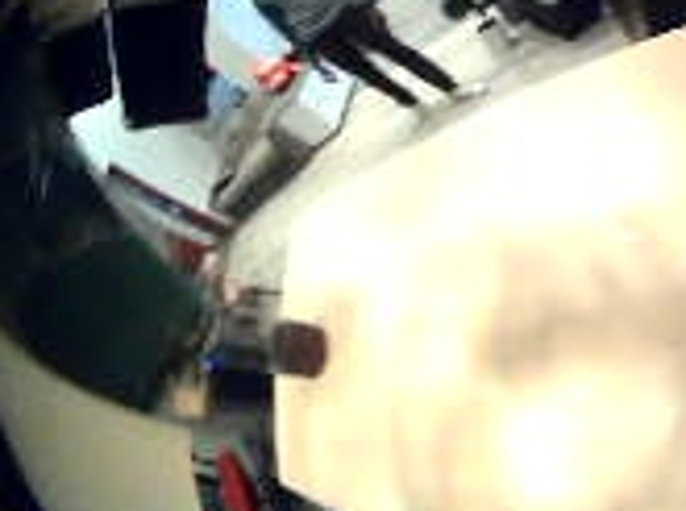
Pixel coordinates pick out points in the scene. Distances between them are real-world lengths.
What's the straight distance from the spot at (642,400) over to the spot at (476,101)?
About 74.5 inches, straight-line.
What distance is the spot at (301,288) from the camera at?
Maybe 35.8 inches.
Which lies at a shorter distance from the camera: the spot at (642,400) or the spot at (579,6)?
The spot at (642,400) is nearer the lens.
How far from the camera would you say the spot at (347,400) is?
Maybe 24.9 inches.
The spot at (264,342) from the spot at (301,288), distance?
Somewhere around 10.8 inches.
Give me the depth of the spot at (629,267).
About 10.1 inches.
What's the camera's distance to the spot at (264,342)?
Estimated at 25.6 inches.
